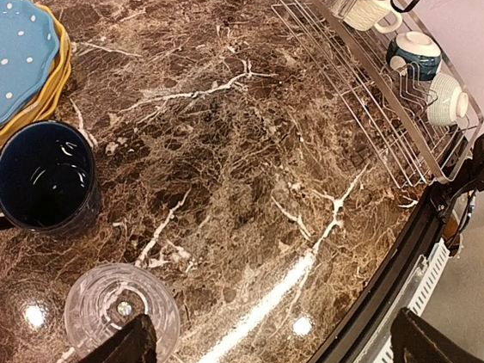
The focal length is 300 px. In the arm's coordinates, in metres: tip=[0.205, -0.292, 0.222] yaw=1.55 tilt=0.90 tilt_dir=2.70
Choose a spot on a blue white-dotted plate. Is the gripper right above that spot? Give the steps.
Blue white-dotted plate: at (29, 40)
Going straight down, the gripper lands at: (179, 300)
Offset right in the image ≈ -0.210 m
Offset up in the image ≈ 0.235 m
Image right, in the arm's axes = (cos(yaw), sin(yaw)) = (cos(1.55), sin(1.55)) = (0.021, 1.000)
Image up, in the arm's axes = (-sin(yaw), cos(yaw)) = (-1.000, 0.021)
Move = offset right × image right + offset up × image up = -0.210 × (0.021, 1.000) + 0.235 × (-1.000, 0.021) = (-0.239, -0.205) m
New position = tip + move = (0.205, -0.292) + (-0.239, -0.205) = (-0.034, -0.497) m
Distance to move = √((-0.239)² + (-0.205)²) = 0.315 m
Lined up (within 0.02 m)? 0.315 ≥ 0.02, so no
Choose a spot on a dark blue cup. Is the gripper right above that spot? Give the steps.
Dark blue cup: at (50, 195)
Going straight down, the gripper lands at: (179, 300)
Offset right in the image ≈ -0.143 m
Offset up in the image ≈ 0.088 m
Image right, in the arm's axes = (cos(yaw), sin(yaw)) = (cos(1.55), sin(1.55)) = (0.021, 1.000)
Image up, in the arm's axes = (-sin(yaw), cos(yaw)) = (-1.000, 0.021)
Move = offset right × image right + offset up × image up = -0.143 × (0.021, 1.000) + 0.088 × (-1.000, 0.021) = (-0.091, -0.141) m
New position = tip + move = (0.205, -0.292) + (-0.091, -0.141) = (0.114, -0.433) m
Distance to move = √((-0.091)² + (-0.141)²) = 0.168 m
Lined up (within 0.02 m)? 0.168 ≥ 0.02, so no
